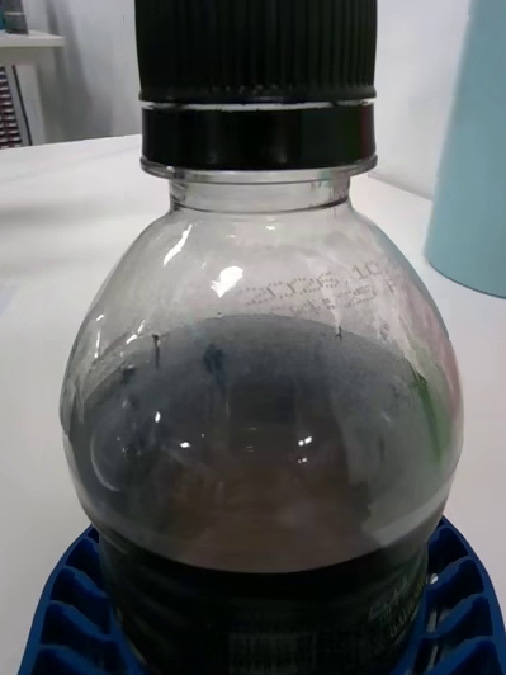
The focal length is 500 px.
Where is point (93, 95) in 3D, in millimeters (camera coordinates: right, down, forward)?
(-516, -782, 1617)

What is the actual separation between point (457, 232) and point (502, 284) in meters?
0.06

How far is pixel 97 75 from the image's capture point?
1521mm

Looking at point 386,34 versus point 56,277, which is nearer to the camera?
point 56,277

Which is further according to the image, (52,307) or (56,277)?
(56,277)

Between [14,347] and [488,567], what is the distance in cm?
30.1

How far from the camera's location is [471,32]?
354mm

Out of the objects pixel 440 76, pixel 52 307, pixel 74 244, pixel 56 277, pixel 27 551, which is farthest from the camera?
pixel 440 76

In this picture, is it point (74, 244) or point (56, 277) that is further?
point (74, 244)

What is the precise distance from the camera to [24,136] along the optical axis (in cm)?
265.9

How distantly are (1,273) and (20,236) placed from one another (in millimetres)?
82

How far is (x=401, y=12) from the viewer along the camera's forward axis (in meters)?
0.57

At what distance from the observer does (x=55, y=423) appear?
272 millimetres

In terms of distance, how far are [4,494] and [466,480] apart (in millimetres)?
221

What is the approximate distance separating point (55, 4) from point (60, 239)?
5.299ft

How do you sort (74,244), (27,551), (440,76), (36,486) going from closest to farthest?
1. (27,551)
2. (36,486)
3. (74,244)
4. (440,76)

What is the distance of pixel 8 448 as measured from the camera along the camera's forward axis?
25.6cm

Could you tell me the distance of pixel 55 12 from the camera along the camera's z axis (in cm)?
168.0

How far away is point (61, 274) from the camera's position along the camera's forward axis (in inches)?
16.60

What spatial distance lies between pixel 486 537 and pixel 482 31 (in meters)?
0.33

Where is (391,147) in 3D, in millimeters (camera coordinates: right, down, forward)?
(179, -245, 641)

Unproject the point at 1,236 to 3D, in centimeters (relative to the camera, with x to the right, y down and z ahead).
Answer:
(-24.6, -9.9, 49.0)

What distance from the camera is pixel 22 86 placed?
2533 mm
